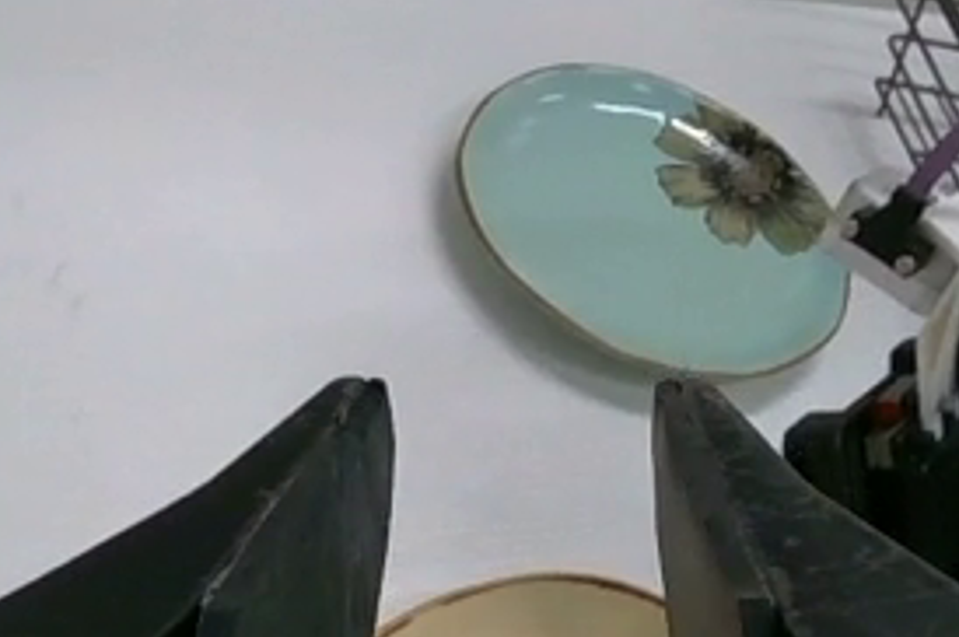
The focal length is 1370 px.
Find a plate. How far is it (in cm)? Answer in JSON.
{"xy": [642, 204], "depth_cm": 67.0}
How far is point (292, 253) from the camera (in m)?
0.577
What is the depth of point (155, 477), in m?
0.482
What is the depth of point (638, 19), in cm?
79.6
